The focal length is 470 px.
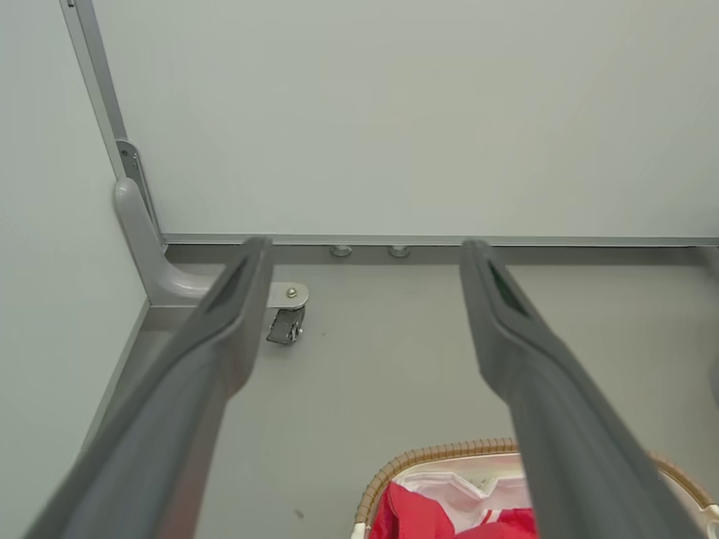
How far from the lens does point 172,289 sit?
598 mm

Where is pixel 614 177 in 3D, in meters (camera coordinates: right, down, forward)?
(0.380, -0.137, 0.684)

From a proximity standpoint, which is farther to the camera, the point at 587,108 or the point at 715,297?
the point at 715,297

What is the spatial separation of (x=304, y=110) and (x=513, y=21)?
274 mm

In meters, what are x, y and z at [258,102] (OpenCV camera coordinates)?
(-0.128, -0.213, 0.573)

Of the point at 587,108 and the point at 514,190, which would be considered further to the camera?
the point at 514,190

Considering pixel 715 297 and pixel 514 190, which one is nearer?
pixel 514 190

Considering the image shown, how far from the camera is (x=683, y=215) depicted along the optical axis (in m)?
0.74

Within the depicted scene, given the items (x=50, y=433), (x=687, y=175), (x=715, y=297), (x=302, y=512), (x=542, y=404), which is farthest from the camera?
(x=715, y=297)

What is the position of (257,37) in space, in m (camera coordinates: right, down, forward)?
(-0.119, -0.272, 0.519)

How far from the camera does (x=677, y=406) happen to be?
2.053 feet

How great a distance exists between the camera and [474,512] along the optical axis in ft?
1.44

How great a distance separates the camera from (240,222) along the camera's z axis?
0.70m

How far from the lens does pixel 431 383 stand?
63.5 cm

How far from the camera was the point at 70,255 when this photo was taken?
0.42 meters

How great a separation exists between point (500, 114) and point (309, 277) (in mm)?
388

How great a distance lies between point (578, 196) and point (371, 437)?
463 mm

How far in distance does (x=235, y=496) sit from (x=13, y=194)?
0.38 m

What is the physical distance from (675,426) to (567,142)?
0.40 meters

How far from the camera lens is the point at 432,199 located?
692 millimetres

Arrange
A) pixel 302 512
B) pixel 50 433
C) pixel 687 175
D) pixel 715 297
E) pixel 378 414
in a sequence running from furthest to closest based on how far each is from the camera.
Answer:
pixel 715 297 → pixel 687 175 → pixel 378 414 → pixel 302 512 → pixel 50 433

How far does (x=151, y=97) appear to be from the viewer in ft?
1.84

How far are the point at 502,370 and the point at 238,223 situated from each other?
658mm
